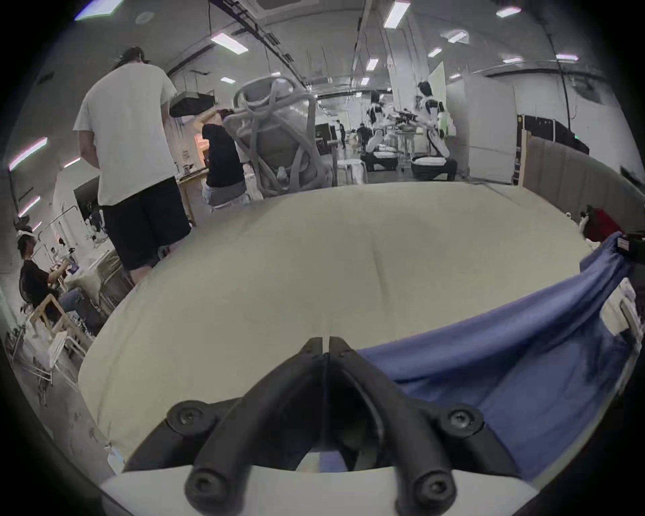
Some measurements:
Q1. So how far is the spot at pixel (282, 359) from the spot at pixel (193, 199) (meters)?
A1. about 2.383 m

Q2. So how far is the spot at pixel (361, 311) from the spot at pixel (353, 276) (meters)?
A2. about 0.092 m

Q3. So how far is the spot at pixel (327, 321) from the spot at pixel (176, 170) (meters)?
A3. about 1.040 m

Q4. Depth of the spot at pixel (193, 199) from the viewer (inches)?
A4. about 74.5 in

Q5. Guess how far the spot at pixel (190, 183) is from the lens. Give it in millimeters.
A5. about 1748 mm

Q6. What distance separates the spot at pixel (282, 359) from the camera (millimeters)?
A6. about 253 mm

